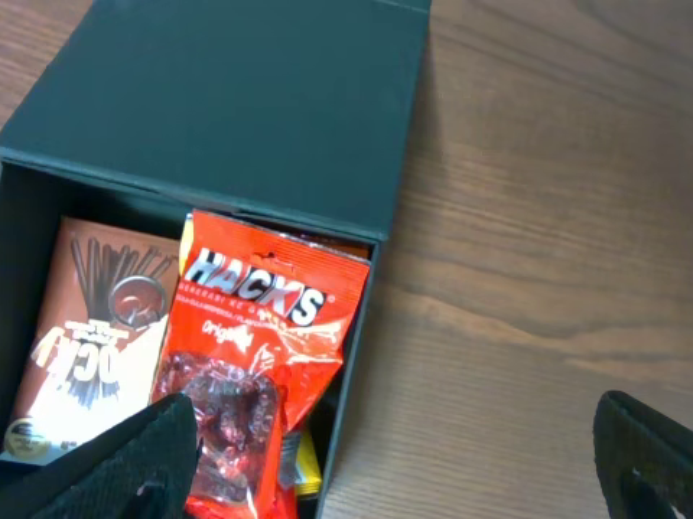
[request] How far must the jaws travel forward to reach the level of the red pack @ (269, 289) in centimeters? Leave out the unit.
[reply] 14.6
[request] What is the distance that the fingertips are from the brown packet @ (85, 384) in centimeters? Leave out the unit.
[reply] 25.9
[request] You're trying to reach the red pack. Move left or right?
[reply] left
